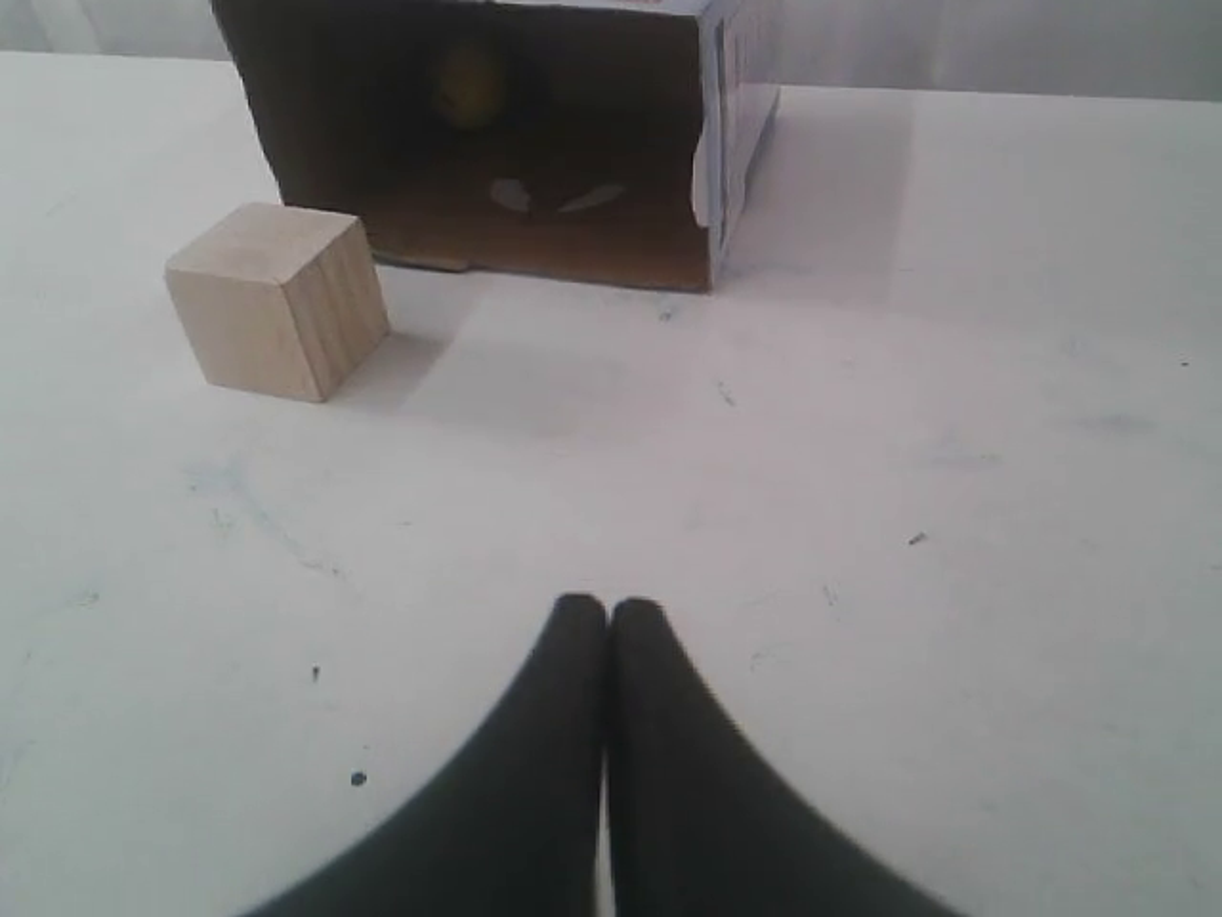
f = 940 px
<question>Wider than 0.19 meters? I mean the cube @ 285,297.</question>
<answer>No</answer>
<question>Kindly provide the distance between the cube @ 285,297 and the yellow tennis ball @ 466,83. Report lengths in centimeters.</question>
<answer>Approximately 29.1 centimeters</answer>
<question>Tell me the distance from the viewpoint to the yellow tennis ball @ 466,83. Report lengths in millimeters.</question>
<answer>Approximately 613 millimeters</answer>
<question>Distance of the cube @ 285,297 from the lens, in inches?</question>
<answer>Approximately 14.9 inches</answer>
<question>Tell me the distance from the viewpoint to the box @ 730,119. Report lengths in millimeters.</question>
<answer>Approximately 456 millimeters</answer>
